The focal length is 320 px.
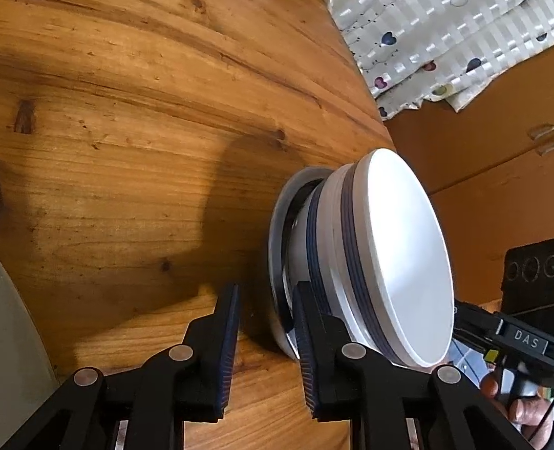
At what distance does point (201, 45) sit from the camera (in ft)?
0.66

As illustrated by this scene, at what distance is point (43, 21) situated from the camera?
0.11 m

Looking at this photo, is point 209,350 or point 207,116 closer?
point 209,350

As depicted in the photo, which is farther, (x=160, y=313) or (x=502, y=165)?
(x=502, y=165)

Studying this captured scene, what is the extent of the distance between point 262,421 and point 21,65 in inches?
8.61

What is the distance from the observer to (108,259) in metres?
0.12

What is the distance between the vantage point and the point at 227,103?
0.20 m

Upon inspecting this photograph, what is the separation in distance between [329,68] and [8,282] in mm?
395

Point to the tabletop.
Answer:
[86, 73]

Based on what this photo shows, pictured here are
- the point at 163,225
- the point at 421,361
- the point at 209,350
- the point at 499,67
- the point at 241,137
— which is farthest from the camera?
the point at 499,67

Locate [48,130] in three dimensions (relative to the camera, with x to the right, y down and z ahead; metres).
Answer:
(-0.101, -0.041, 0.108)

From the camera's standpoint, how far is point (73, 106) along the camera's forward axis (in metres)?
0.12

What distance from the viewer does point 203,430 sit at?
0.12 metres

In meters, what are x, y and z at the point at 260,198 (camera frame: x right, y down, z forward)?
(-0.010, -0.016, 0.193)

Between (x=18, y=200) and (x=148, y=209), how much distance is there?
61mm

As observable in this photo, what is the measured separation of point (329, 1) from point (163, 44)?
0.51 metres

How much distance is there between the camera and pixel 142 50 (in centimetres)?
15.9

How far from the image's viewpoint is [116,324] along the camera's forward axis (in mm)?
110
